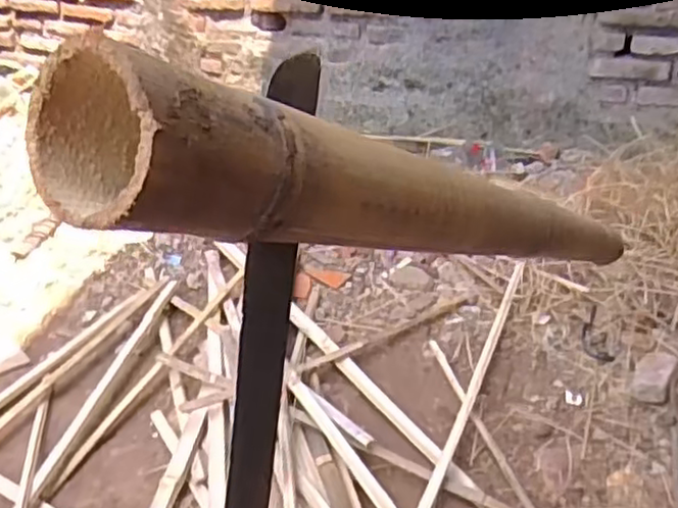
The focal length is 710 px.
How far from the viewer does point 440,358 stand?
1.352 meters

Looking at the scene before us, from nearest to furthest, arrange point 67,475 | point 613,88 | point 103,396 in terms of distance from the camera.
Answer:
point 67,475 < point 103,396 < point 613,88

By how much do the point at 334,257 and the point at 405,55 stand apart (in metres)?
0.847

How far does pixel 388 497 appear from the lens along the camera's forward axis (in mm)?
1038

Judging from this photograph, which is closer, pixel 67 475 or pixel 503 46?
pixel 67 475

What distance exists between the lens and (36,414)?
1.234 meters

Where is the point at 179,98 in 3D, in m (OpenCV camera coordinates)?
(-0.044, -0.043, 0.197)

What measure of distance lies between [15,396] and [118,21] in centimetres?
162.5

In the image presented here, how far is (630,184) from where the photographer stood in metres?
1.489

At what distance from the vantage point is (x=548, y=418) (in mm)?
1220

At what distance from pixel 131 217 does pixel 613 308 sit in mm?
1356

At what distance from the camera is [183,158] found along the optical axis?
0.198 m

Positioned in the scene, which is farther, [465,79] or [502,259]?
[465,79]

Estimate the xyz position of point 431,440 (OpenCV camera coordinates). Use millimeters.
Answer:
(155, 311, 1176)

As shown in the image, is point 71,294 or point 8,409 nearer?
point 8,409

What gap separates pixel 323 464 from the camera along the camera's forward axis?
110.0 centimetres

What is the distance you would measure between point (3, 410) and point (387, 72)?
1.476m

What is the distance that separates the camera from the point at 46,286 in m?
1.582

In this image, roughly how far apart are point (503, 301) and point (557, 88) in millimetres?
838

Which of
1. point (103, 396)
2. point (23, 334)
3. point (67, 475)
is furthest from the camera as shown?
point (23, 334)

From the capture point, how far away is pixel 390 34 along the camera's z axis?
7.112 feet

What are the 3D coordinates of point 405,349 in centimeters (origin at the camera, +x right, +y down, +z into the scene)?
(13.2, 18.8, 138.4)

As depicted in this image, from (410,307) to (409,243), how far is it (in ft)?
3.827
